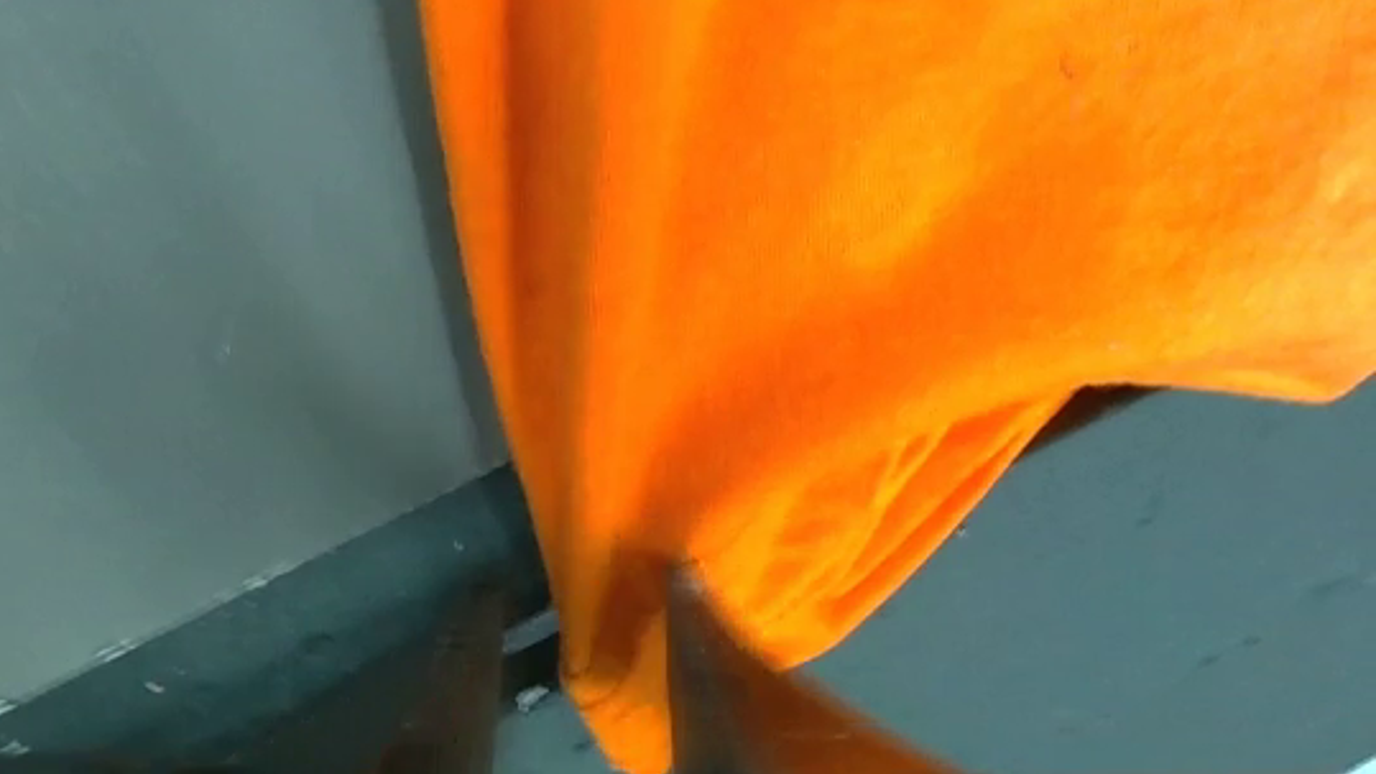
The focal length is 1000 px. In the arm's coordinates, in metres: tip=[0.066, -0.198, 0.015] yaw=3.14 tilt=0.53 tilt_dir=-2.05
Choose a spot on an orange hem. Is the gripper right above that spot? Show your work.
Orange hem: pixel (894, 177)
Spot straight below the gripper: (578, 587)
Gap right in the image ≈ 0.039 m
Gap up in the image ≈ 0.059 m
Image right, in the arm's axes = (cos(yaw), sin(yaw)) = (cos(3.14), sin(3.14)) = (-1.000, 0.002)
Image up, in the arm's axes = (-sin(yaw), cos(yaw)) = (-0.002, -1.000)
Move = gap right · image right + gap up · image up = 0.039 · (-1.000, 0.002) + 0.059 · (-0.002, -1.000) = (-0.039, -0.059) m
Goal = tip + move = (0.066, -0.198) + (-0.039, -0.059) = (0.027, -0.257) m
Length of the move = √((-0.039)² + (-0.059)²) = 0.071 m
Lined up (within 0.02 m)? 0.071 ≥ 0.02, so no
